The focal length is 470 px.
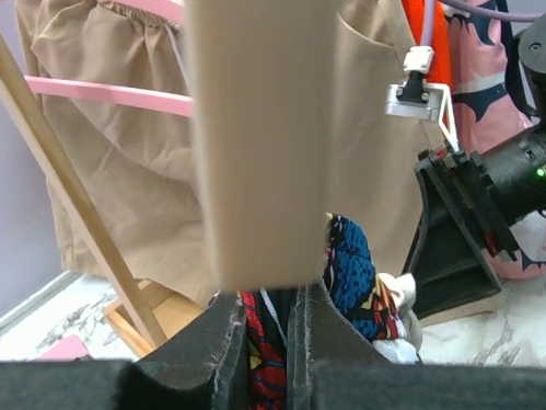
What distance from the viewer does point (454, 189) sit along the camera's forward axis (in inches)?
11.94

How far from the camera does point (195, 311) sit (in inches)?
27.55

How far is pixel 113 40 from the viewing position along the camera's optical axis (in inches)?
20.24

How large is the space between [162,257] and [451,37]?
50.4cm

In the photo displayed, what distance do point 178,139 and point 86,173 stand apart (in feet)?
0.49

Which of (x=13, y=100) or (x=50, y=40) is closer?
(x=13, y=100)

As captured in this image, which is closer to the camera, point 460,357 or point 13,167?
point 460,357

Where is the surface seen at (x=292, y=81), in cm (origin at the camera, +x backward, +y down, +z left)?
(-8.2, -2.1, -0.4)

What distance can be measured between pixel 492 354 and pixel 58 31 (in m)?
0.62

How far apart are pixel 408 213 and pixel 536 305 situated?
0.22 m

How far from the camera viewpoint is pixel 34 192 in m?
0.77

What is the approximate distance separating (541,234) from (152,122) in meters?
0.49

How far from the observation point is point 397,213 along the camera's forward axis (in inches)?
22.40

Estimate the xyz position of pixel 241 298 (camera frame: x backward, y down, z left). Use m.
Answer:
(-0.110, 0.022, 0.007)

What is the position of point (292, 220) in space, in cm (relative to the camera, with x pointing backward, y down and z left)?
(-9.7, 0.3, -0.4)

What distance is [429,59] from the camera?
33.2 centimetres

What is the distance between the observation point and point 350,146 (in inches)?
19.93

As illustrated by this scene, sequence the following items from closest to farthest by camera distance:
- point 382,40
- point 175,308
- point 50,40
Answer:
point 382,40, point 50,40, point 175,308

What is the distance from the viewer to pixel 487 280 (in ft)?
1.02

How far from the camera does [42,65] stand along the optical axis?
1.811 feet

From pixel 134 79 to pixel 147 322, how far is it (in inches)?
10.92

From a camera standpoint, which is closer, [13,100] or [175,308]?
[13,100]

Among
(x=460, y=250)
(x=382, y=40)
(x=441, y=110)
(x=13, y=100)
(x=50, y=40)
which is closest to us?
(x=460, y=250)
